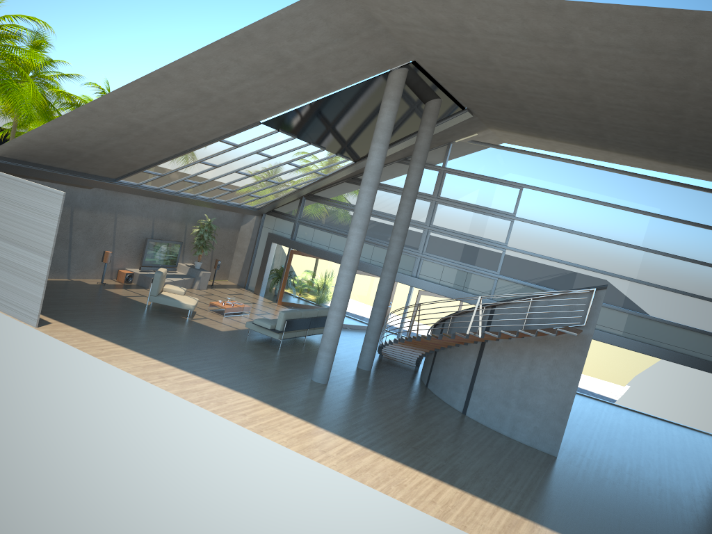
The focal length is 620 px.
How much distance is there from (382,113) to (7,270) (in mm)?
8385

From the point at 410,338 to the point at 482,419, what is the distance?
2.35m

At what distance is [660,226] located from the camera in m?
16.9

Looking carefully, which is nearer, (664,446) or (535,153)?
(664,446)

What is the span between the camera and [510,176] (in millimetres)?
18131

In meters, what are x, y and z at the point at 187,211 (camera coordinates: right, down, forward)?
(-5.64, -1.85, 20.63)

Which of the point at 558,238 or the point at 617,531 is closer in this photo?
the point at 617,531

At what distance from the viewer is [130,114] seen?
12549 millimetres

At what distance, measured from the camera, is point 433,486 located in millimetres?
9561

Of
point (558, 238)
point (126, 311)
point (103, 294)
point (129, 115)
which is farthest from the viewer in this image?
point (558, 238)

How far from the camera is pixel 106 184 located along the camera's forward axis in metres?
16.1

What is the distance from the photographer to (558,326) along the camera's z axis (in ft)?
41.3

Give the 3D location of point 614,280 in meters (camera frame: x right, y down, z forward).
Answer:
(7.23, 0.38, 17.25)

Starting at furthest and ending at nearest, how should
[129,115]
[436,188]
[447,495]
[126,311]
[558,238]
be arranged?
[436,188]
[558,238]
[126,311]
[129,115]
[447,495]

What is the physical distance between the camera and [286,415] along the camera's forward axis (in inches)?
432

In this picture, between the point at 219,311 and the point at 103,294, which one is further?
the point at 219,311

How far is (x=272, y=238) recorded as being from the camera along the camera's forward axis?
865 inches

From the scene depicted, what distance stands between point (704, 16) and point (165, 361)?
414 inches

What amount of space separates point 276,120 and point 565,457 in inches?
381

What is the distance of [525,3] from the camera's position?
8.38 metres

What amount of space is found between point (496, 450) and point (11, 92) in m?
15.8

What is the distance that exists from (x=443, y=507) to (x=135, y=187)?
1215 centimetres

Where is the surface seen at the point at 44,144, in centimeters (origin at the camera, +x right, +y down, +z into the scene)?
(-666, -261, 1320)
